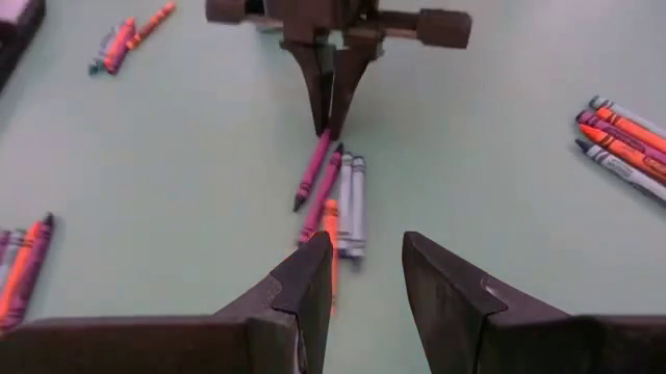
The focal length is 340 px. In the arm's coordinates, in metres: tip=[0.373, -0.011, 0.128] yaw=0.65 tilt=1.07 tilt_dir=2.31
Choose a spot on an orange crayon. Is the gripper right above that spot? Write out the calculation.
Orange crayon: at (643, 162)
Going straight down, the gripper lands at: (387, 357)
Offset right in the picture ≈ 0.189 m
Offset up in the picture ≈ 0.109 m
Picture right, in the arm's axes = (cos(yaw), sin(yaw)) = (cos(0.65), sin(0.65)) = (0.796, 0.605)
Picture up, in the arm's axes = (-sin(yaw), cos(yaw)) = (-0.605, 0.796)
Move = offset right · picture right + offset up · picture up = 0.189 · (0.796, 0.605) + 0.109 · (-0.605, 0.796) = (0.084, 0.201) m
Target = tip + move = (0.373, -0.011) + (0.084, 0.201) = (0.457, 0.190) m
Distance to move = √(0.084² + 0.201²) = 0.218 m
Lined up (within 0.02 m)? 0.218 ≥ 0.02, so no
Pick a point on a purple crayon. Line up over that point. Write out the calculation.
Purple crayon: at (310, 172)
Going straight down, the gripper lands at: (387, 357)
Offset right in the picture ≈ -0.048 m
Offset up in the picture ≈ 0.134 m
Picture right, in the arm's axes = (cos(yaw), sin(yaw)) = (cos(0.65), sin(0.65)) = (0.796, 0.605)
Picture up, in the arm's axes = (-sin(yaw), cos(yaw)) = (-0.605, 0.796)
Move = offset right · picture right + offset up · picture up = -0.048 · (0.796, 0.605) + 0.134 · (-0.605, 0.796) = (-0.119, 0.078) m
Target = tip + move = (0.373, -0.011) + (-0.119, 0.078) = (0.254, 0.067) m
Distance to move = √((-0.119)² + 0.078²) = 0.142 m
Lined up before the move (within 0.02 m)? 0.142 ≥ 0.02, so no
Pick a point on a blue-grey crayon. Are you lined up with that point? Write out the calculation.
Blue-grey crayon: at (599, 102)
Going straight down, the gripper lands at: (387, 357)
Offset right in the picture ≈ 0.187 m
Offset up in the picture ≈ 0.168 m
Picture right, in the arm's axes = (cos(yaw), sin(yaw)) = (cos(0.65), sin(0.65)) = (0.796, 0.605)
Picture up, in the arm's axes = (-sin(yaw), cos(yaw)) = (-0.605, 0.796)
Move = offset right · picture right + offset up · picture up = 0.187 · (0.796, 0.605) + 0.168 · (-0.605, 0.796) = (0.047, 0.247) m
Target = tip + move = (0.373, -0.011) + (0.047, 0.247) = (0.420, 0.236) m
Distance to move = √(0.047² + 0.247²) = 0.251 m
Lined up (within 0.02 m)? 0.251 ≥ 0.02, so no
